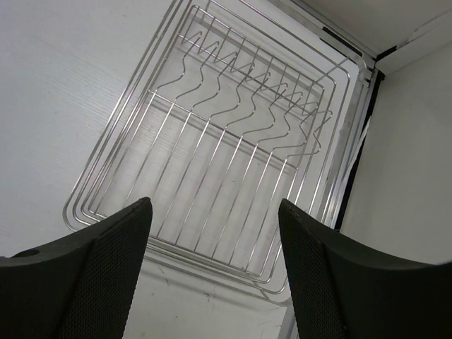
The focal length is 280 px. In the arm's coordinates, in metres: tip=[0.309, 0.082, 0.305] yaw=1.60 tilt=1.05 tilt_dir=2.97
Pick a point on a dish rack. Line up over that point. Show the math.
Dish rack: pixel (233, 121)
Going straight down, the gripper lands at: (162, 207)
Offset right in the image ≈ 0.113 m
Offset up in the image ≈ 0.145 m
Image right, in the arm's axes = (cos(yaw), sin(yaw)) = (cos(1.60), sin(1.60)) = (-0.029, 1.000)
Image up, in the arm's axes = (-sin(yaw), cos(yaw)) = (-1.000, -0.029)
Move = offset right * image right + offset up * image up = 0.113 * (-0.029, 1.000) + 0.145 * (-1.000, -0.029) = (-0.148, 0.109) m
Target = tip + move = (0.309, 0.082) + (-0.148, 0.109) = (0.161, 0.191) m
Length of the move = sqrt((-0.148)^2 + 0.109^2) = 0.184 m
Lined up before the move (within 0.02 m)? 0.184 >= 0.02, so no
